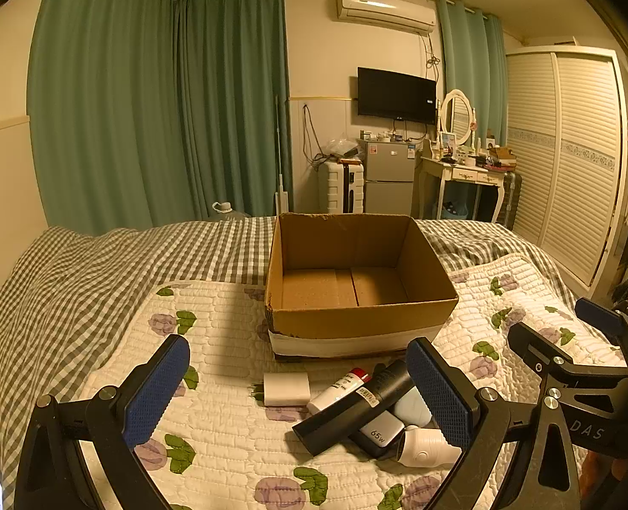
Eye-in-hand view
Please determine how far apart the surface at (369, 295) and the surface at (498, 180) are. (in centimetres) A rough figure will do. 223 cm.
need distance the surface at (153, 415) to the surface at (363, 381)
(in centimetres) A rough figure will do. 26 cm.
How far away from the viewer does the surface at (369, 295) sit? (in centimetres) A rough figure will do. 42 cm.
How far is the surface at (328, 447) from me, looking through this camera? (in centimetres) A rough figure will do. 21 cm.
